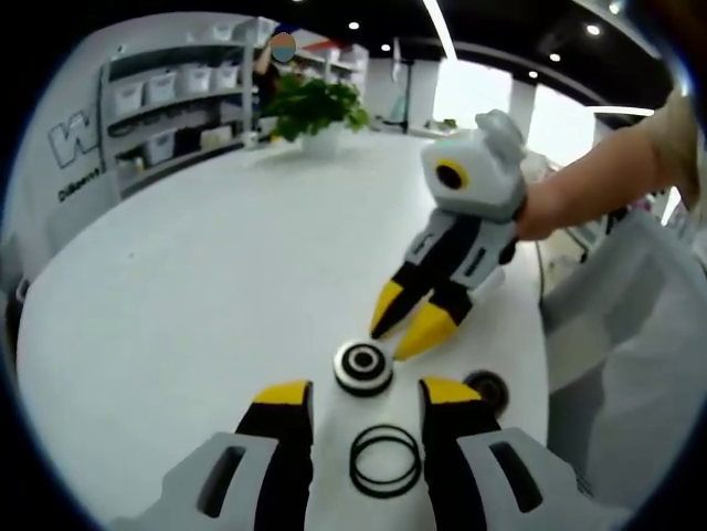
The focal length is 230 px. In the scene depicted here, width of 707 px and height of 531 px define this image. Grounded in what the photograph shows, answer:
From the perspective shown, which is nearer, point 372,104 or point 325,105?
point 325,105

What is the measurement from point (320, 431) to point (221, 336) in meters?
0.12

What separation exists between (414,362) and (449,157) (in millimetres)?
156

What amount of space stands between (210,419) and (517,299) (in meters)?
0.33

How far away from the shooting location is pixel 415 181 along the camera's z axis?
21.63 inches

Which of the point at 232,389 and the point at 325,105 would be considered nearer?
the point at 232,389

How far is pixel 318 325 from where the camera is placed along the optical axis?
199mm

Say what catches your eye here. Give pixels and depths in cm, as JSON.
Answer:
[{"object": "wheel", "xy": [363, 368], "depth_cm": 14.9}]

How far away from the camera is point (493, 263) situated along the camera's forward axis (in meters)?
0.15

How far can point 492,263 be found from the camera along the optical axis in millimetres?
147

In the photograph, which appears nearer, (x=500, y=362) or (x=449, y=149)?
(x=449, y=149)

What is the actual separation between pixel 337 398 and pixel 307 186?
17.18 inches

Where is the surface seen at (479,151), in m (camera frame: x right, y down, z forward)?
(0.079, -0.081, 0.128)

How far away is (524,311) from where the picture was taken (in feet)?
0.73

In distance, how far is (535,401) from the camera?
0.14 m

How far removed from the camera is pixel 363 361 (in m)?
0.15

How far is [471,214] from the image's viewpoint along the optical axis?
176mm

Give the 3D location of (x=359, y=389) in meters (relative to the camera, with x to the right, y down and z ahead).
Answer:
(-0.002, 0.077, 0.143)
